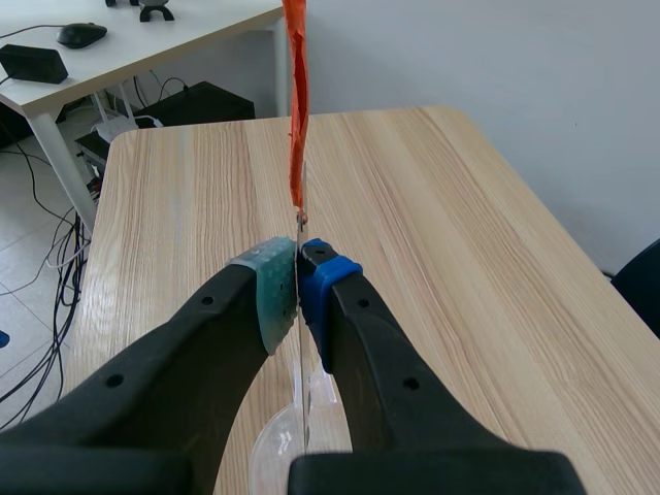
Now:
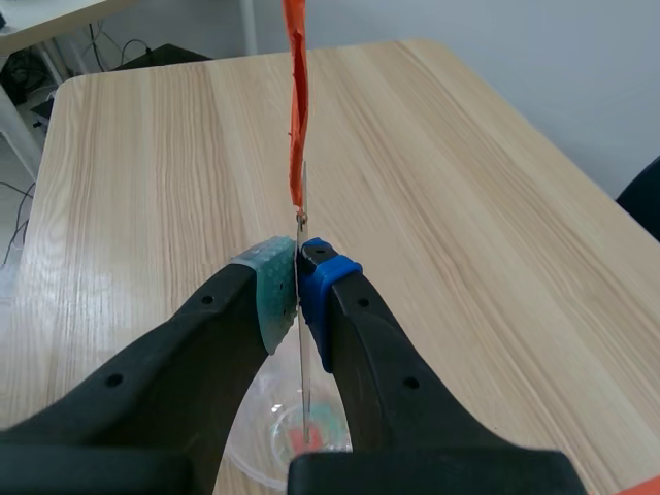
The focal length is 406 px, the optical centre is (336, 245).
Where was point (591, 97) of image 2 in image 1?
[600, 167]
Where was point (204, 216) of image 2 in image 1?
hidden
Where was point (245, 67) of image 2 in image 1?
[279, 128]
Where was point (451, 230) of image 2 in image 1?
[458, 305]
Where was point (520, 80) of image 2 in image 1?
[533, 145]
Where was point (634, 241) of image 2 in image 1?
[626, 326]
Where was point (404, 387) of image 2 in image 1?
on the gripper
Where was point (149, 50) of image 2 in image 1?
[186, 87]
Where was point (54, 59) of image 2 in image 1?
[99, 93]
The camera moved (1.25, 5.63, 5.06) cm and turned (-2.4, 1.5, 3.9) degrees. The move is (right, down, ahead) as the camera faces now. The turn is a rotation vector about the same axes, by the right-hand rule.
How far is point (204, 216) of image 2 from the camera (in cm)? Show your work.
Match in image 1: hidden, so can't triangulate
Depth by eye ~ 41.9 cm
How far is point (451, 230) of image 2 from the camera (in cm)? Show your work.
Match in image 1: (458, 305)
Lens distortion: small
With the camera's turn undone = (458, 305) rotated by (2.4, -1.5, -3.9) degrees = (449, 279)
Parallax in y = 279 - 230 = 49 px
Pixels from centre = 279 - 245 = 34 px
Depth = (focal length * move down - pixels from centre * move ahead) / parallax = (406 * 5.63 - 34 * 5.06) / 49 = (2285.78 - 172.04) / 49 = 2113.74 / 49 = 43.1 cm
